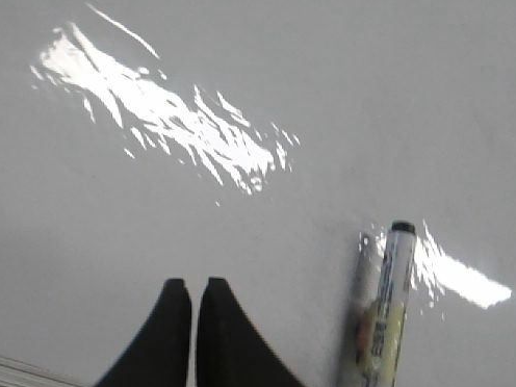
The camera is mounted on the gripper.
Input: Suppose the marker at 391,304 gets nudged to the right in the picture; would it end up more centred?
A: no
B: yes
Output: A
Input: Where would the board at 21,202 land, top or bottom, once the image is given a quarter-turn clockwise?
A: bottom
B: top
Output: B
